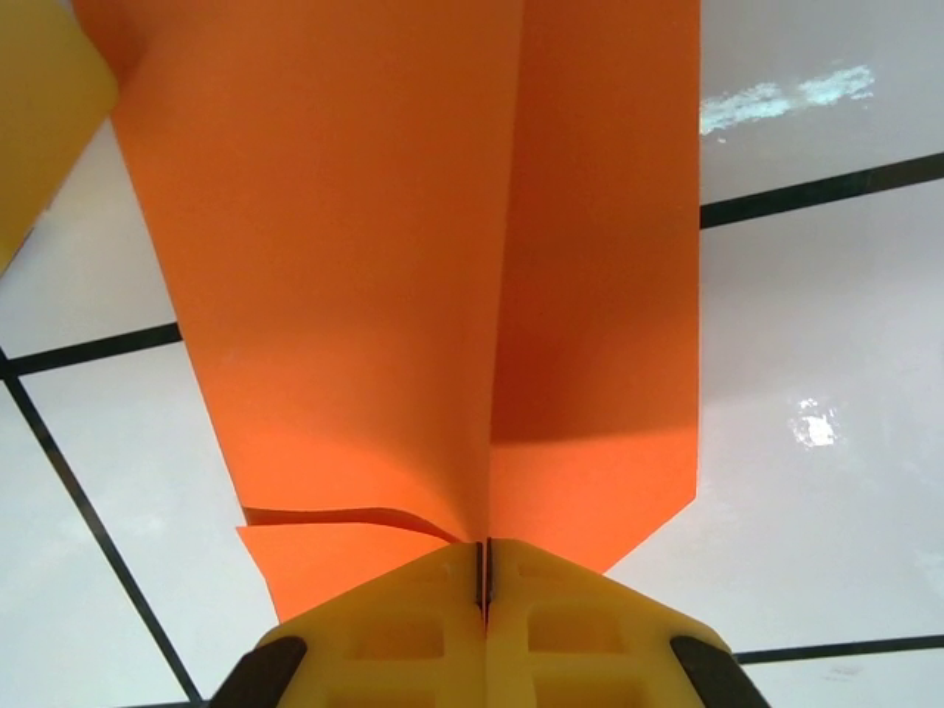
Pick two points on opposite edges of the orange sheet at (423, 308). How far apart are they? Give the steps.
Physical size ≈ 9.3 cm
Edge pixels: (176, 308), (696, 308)
Size in pixels = 696 − 176 = 520 px
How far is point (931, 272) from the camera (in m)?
0.094
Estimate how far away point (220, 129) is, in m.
0.092
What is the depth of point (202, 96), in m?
0.090
